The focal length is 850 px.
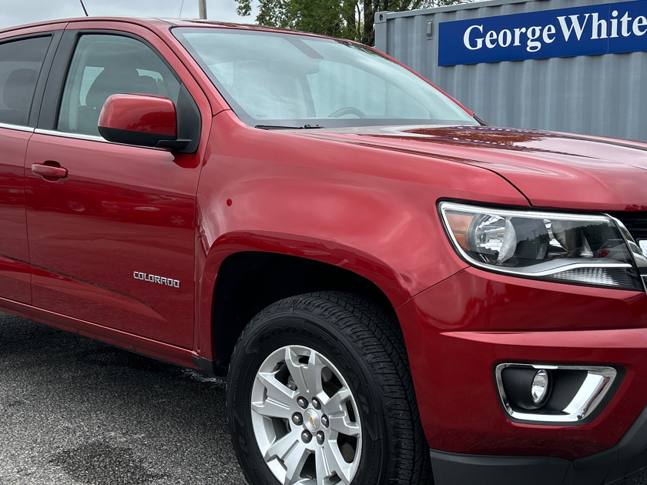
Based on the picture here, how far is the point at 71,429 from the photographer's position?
3.71m

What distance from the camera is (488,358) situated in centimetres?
225

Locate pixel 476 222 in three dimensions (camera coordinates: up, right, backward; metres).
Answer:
(0.05, 0.41, -2.29)

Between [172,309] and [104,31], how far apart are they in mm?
1333

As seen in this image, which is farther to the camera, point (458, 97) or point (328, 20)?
point (328, 20)

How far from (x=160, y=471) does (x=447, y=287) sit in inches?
61.9

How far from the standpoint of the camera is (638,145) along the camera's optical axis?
3.08 meters

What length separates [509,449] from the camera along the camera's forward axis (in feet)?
7.64

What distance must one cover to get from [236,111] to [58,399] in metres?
1.92

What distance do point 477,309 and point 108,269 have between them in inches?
65.1

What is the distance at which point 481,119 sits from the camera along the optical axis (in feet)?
12.9

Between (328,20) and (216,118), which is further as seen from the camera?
(328,20)

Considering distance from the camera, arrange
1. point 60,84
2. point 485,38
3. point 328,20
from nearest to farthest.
point 60,84, point 485,38, point 328,20

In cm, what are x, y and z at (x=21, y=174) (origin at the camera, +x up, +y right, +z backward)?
(30, -133, -370)

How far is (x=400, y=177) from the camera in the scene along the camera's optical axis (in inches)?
95.9

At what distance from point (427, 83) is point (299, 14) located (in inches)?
933

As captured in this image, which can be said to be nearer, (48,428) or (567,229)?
(567,229)

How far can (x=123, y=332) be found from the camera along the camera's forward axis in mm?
3366

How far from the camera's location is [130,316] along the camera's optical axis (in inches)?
130

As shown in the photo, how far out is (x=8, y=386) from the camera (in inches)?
170

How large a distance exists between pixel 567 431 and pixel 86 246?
2.02 metres

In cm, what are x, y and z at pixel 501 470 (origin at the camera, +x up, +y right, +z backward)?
(-62, 48, -234)

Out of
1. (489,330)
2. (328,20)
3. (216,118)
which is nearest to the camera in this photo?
(489,330)
